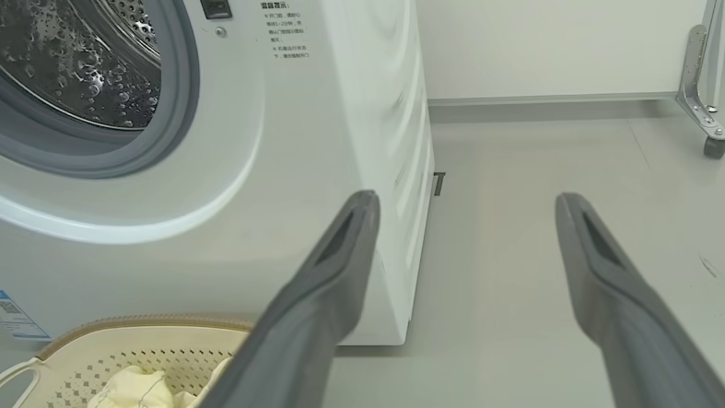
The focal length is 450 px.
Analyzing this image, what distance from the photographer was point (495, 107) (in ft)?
3.926

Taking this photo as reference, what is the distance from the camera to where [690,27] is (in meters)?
0.842

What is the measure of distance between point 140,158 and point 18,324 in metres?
0.397

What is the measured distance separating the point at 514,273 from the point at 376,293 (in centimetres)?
27.9

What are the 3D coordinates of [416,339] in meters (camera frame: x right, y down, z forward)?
(0.077, 0.193, 0.653)

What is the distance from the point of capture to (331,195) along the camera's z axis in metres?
0.471

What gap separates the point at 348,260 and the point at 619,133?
1101 millimetres

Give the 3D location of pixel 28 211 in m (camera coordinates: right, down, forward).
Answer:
(-0.380, 0.008, 0.590)

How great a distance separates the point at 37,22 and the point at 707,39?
1.152m

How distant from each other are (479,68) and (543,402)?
725 millimetres

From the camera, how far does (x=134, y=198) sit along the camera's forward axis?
21.46 inches

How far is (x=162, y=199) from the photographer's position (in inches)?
21.17

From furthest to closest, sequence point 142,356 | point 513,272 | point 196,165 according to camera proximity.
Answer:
point 513,272 > point 142,356 > point 196,165

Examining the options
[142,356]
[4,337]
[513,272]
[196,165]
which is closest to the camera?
[196,165]

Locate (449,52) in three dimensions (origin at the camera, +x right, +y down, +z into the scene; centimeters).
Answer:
(19.1, -34.0, 99.2)

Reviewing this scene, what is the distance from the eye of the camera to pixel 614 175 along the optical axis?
865 mm

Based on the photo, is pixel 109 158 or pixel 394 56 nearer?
pixel 109 158

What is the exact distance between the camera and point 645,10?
0.844 metres

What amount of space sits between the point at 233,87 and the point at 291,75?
67 mm

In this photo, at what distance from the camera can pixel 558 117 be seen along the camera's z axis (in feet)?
3.604

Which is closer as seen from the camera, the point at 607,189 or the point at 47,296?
the point at 47,296

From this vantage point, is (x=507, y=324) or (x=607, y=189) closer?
(x=507, y=324)

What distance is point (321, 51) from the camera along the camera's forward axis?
38.1cm
